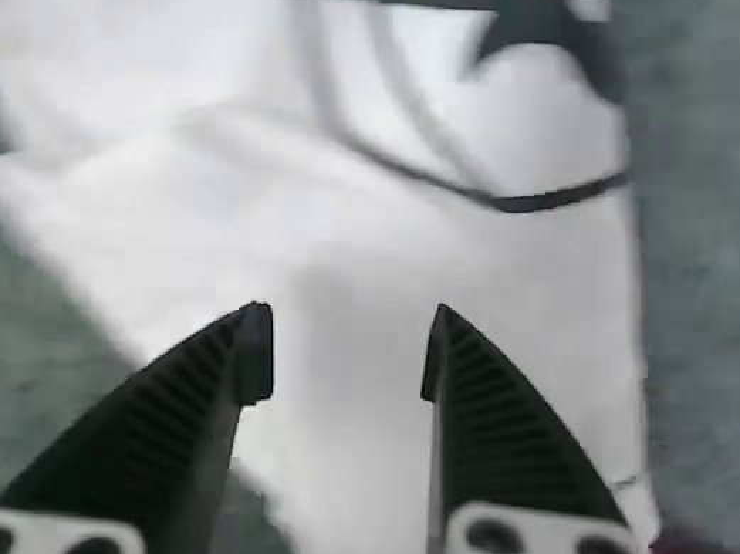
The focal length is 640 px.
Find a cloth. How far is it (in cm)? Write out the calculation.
Position in the image: (327, 98)
Endpoints: (3, 227), (627, 185)
Apparent span = sqrt((627 - 3)^2 + (227 - 185)^2) = 625 px
Real span ≈ 17.2 cm
Depth = focal length * real span / apparent span = 640 * 17.2 / 625 = 17.6 cm
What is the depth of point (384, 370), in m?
0.190
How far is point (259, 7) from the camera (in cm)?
15.6
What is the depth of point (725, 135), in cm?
19.5
